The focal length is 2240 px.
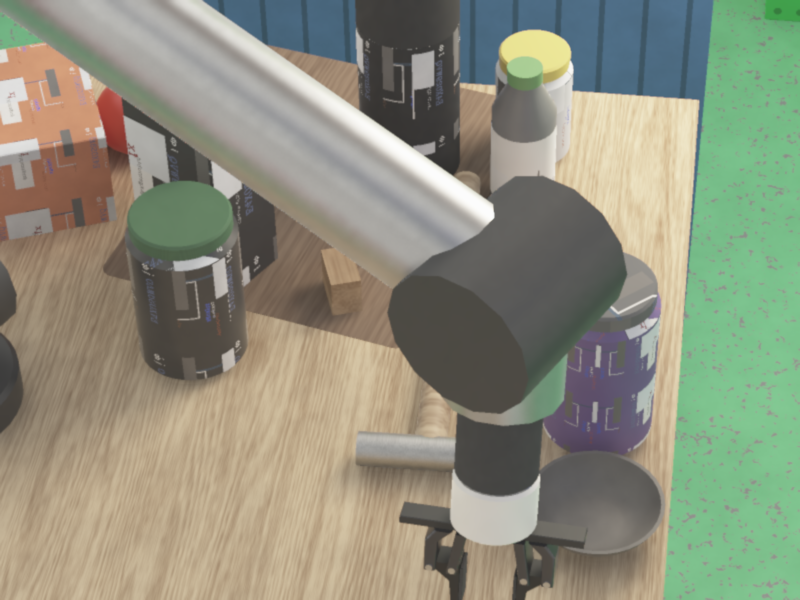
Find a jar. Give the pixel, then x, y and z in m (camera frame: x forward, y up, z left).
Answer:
[613,372], at (1.657, -0.054, -0.158)

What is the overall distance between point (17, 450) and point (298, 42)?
87.9 centimetres

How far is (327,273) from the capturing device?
1838 mm

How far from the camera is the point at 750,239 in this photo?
3.07 meters

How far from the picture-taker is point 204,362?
1.78 meters

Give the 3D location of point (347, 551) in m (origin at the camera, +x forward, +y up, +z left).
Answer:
(1.665, -0.187, 0.039)

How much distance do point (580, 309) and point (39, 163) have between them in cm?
69.8

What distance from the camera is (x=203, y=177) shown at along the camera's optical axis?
1.78 m

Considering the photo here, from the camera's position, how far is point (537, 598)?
162.9 centimetres

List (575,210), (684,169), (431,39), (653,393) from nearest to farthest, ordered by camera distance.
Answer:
(575,210) → (653,393) → (431,39) → (684,169)

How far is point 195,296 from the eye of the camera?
1.73 metres

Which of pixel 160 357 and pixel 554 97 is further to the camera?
pixel 554 97

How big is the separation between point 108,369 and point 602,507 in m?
0.42

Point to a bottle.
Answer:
(523, 125)

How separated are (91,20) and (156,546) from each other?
48.1cm

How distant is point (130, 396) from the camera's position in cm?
178.7

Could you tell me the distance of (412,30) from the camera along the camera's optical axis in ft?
6.05

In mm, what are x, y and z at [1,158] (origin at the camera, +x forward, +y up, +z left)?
(1866, 118, 332)

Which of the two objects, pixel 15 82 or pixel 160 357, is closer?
pixel 160 357
